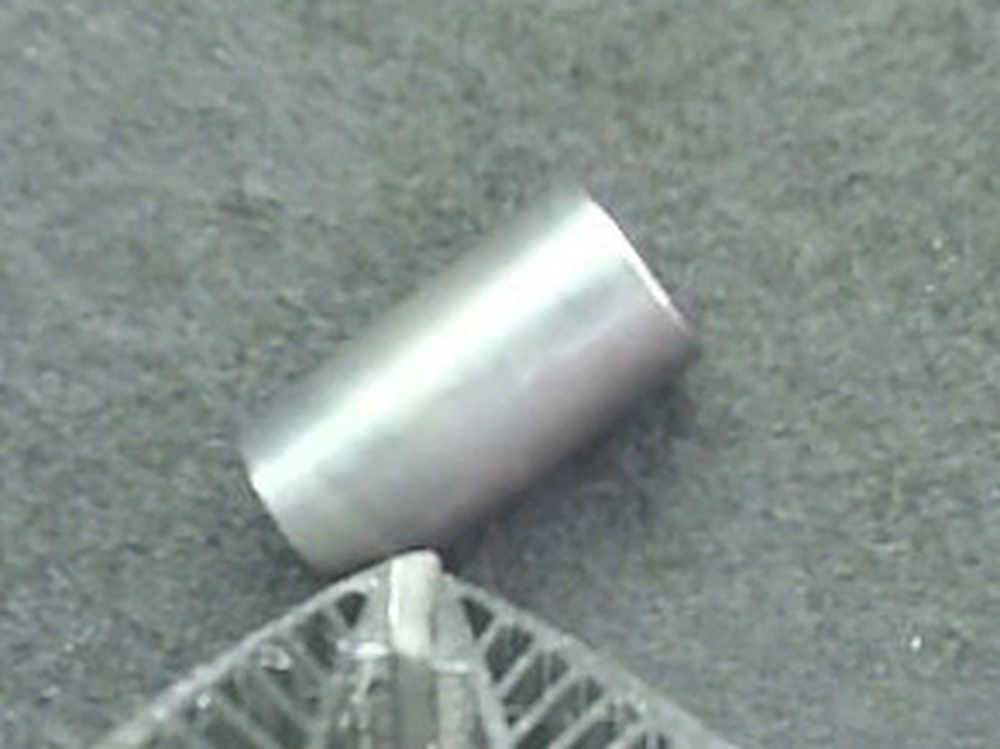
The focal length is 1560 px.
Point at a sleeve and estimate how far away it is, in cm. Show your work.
Pixel: (472, 379)
Endpoints: (280, 532), (645, 262)
Size in pixels = sqrt((645 - 280)**2 + (532 - 262)**2) = 454 px
Actual size ~ 4.1 cm
Depth = focal length * actual size / size in pixels = 1560 * 4.1 / 454 = 14.1 cm
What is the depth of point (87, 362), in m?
0.155
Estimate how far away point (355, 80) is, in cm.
15.2
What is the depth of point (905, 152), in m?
0.150
